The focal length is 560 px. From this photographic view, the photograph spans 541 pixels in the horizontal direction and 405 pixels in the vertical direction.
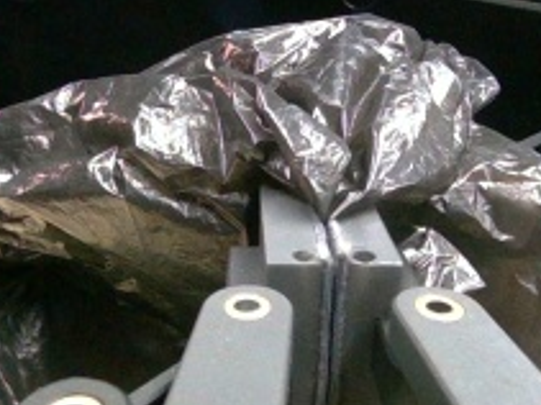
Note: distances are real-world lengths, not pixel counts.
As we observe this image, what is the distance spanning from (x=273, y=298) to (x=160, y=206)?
0.154ft

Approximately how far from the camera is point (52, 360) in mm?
157

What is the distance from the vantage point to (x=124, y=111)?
124 mm

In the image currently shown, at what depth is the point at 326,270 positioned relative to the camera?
0.279ft

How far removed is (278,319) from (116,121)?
6.9cm

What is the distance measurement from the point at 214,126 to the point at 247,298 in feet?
0.182

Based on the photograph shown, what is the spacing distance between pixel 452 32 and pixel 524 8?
0.497 ft

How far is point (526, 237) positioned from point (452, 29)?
3.737 ft

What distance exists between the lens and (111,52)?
55.92 inches

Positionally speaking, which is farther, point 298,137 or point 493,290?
point 493,290

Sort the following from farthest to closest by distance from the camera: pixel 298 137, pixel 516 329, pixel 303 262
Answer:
pixel 516 329 > pixel 298 137 > pixel 303 262

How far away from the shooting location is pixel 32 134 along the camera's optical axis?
132mm

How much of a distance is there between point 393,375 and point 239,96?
0.067m

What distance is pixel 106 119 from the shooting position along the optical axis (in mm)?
123

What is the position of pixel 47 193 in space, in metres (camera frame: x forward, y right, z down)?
(0.114, -0.046, -0.002)

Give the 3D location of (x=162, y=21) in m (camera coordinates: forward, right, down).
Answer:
(1.350, -0.266, -0.446)

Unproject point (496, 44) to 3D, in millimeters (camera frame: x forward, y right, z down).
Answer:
(1142, 464, -326)

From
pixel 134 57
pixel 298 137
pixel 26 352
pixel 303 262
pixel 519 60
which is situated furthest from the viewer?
pixel 134 57

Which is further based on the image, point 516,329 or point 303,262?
point 516,329

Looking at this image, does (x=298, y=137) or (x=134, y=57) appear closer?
(x=298, y=137)

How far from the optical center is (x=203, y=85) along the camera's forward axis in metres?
0.131

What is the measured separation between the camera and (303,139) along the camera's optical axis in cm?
10.4

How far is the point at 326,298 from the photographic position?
0.086m
